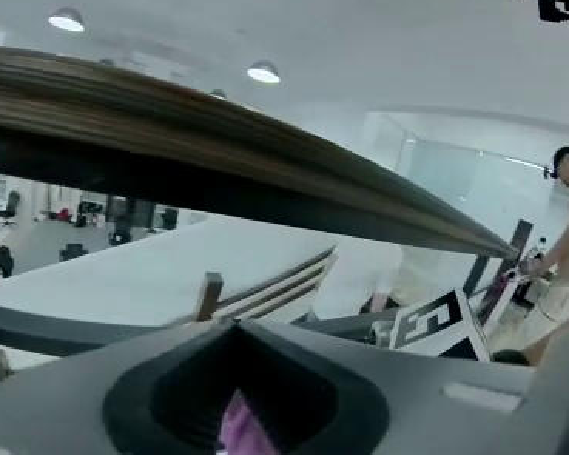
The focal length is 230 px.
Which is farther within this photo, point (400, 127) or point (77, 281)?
point (400, 127)

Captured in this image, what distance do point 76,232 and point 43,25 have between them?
5517 mm

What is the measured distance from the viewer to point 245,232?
77.18 inches

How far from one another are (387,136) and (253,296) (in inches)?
146.77

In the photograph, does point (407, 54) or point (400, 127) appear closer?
point (407, 54)

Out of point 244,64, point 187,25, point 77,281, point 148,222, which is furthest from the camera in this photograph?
point 148,222

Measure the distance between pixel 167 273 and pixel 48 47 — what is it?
19.945ft

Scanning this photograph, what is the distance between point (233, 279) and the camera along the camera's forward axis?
2.060 metres

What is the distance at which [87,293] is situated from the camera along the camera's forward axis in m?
1.451

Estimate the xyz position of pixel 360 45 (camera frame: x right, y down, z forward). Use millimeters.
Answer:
(1320, -2772, 3062)

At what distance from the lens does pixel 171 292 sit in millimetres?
1816

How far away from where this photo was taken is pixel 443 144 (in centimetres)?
390.9

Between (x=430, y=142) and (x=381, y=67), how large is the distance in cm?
201.2

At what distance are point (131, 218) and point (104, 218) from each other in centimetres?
94.8

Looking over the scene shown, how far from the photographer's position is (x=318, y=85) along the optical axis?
12.873 ft

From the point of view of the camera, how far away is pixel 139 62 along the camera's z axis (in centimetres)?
384.5

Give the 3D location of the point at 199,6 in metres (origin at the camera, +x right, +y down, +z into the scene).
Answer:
(-1.285, -3.889, 2.870)

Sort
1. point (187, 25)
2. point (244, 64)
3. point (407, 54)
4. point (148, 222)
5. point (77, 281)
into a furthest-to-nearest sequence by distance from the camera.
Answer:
point (148, 222), point (244, 64), point (187, 25), point (407, 54), point (77, 281)

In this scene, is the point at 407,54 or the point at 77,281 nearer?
the point at 77,281

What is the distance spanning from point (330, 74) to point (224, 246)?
139.98 inches

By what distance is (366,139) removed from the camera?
351.8cm

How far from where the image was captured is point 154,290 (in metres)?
1.737

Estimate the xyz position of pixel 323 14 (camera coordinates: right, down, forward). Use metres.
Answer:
(0.776, -3.239, 2.840)
